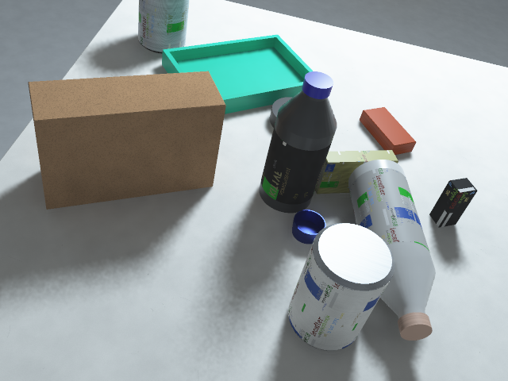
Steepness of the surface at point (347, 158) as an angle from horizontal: 2 deg
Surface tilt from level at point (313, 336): 90 deg
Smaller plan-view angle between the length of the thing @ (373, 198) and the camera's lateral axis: 88 deg
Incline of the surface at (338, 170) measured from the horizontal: 90 deg
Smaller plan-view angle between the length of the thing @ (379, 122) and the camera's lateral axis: 66 deg
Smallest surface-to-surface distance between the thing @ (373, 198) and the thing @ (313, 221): 0.04 m
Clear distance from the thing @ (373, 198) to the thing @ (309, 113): 0.04 m
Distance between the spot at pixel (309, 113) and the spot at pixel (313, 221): 0.14 m
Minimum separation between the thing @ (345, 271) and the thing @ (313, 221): 0.06 m
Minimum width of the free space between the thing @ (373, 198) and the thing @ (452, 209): 0.04 m
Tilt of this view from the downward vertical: 46 deg
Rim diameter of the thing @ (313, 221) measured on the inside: 0.04 m
